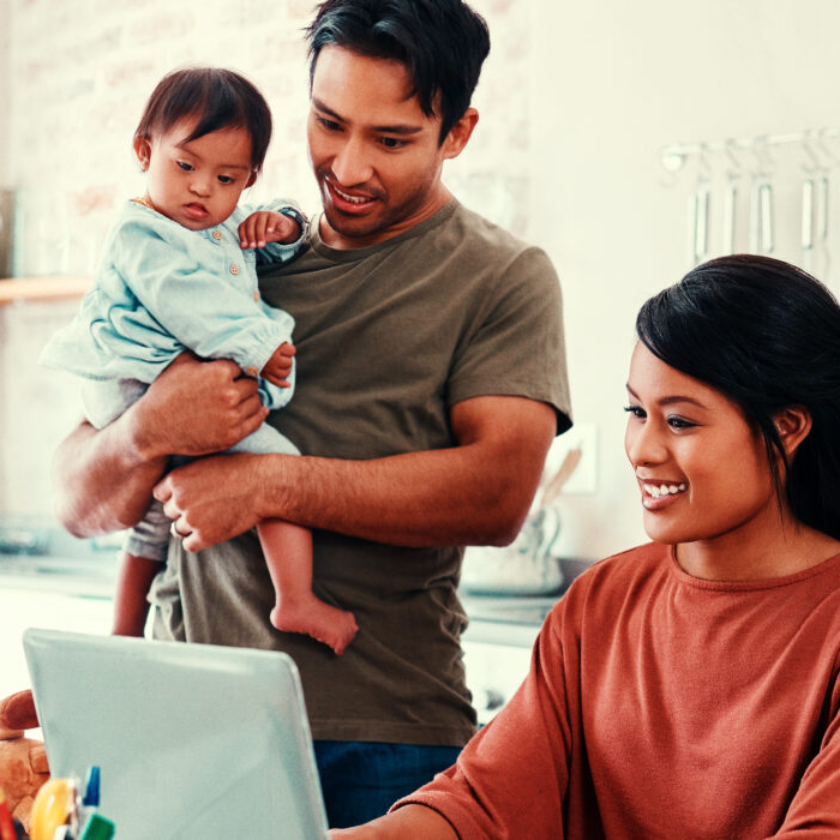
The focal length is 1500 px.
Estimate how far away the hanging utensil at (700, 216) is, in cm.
283.6
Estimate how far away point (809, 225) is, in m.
2.73
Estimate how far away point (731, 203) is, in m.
2.85
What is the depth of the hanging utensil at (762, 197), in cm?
279.3
